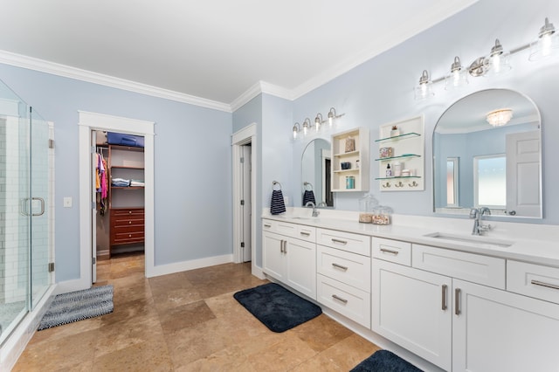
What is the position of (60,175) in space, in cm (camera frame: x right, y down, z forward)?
(-266, -13, 288)

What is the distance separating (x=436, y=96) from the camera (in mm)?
1995

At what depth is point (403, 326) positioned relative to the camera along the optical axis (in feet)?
5.40

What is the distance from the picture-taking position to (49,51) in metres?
2.57

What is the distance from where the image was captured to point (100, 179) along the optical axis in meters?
4.18

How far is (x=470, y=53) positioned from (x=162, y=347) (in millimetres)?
3288

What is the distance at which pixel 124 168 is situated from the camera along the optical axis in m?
4.64

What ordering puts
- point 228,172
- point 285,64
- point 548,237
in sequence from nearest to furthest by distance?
point 548,237, point 285,64, point 228,172

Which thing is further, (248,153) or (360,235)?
(248,153)

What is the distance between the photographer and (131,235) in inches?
177

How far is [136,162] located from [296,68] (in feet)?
12.2

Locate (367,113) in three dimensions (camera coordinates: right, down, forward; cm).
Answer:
(94, -78, 254)

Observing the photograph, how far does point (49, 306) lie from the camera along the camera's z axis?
8.18 feet

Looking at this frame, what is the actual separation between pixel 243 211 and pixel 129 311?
2.08m

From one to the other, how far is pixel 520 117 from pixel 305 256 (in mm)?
2018

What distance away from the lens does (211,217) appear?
12.9ft

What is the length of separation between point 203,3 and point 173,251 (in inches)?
124

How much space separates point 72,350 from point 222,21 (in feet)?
9.77

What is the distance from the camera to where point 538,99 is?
1505 mm

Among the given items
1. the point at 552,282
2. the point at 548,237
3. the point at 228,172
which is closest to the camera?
the point at 552,282

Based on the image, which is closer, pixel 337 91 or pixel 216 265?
pixel 337 91

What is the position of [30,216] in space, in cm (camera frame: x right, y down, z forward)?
(-243, 29, 231)

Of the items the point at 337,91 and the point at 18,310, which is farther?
the point at 337,91
